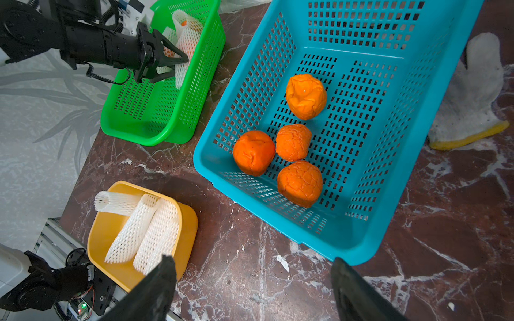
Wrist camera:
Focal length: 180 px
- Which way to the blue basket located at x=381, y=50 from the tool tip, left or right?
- Right
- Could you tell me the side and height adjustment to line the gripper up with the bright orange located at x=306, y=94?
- Right: 0.089 metres / up: 0.047 metres
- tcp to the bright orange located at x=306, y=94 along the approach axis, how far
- 0.253 metres
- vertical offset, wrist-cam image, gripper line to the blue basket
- Up: 0.109 metres
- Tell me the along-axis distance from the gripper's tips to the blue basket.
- 0.296 metres
